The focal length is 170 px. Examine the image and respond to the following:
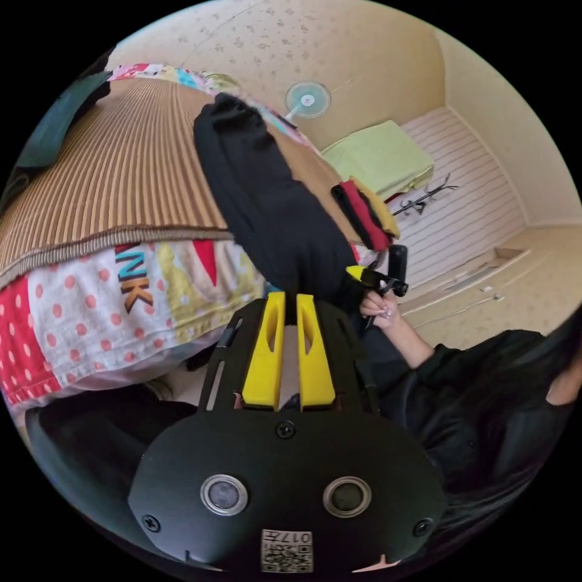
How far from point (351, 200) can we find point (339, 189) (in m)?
0.09

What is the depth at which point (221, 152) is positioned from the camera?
214 mm

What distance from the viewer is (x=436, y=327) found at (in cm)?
108.6

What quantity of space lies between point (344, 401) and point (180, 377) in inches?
32.45

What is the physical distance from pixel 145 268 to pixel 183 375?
28.76 inches

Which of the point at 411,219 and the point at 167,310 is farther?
the point at 411,219

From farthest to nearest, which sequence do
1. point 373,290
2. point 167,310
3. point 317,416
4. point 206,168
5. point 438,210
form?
point 438,210 → point 373,290 → point 206,168 → point 167,310 → point 317,416

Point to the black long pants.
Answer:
(267, 200)

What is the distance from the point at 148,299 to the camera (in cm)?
12.0

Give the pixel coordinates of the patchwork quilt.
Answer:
(121, 303)

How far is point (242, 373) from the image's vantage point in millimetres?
69

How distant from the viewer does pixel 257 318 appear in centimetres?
9.9

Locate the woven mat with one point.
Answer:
(121,163)

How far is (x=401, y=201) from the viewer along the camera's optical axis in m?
1.96

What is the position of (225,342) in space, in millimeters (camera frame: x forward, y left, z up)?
(83, 36, -24)

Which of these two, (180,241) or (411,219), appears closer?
(180,241)

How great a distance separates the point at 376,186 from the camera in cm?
177.2

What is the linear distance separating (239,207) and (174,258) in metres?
0.12

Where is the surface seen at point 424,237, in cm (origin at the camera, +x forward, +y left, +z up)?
(202.9, -193.8, 89.5)

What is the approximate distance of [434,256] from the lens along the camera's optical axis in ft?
6.66
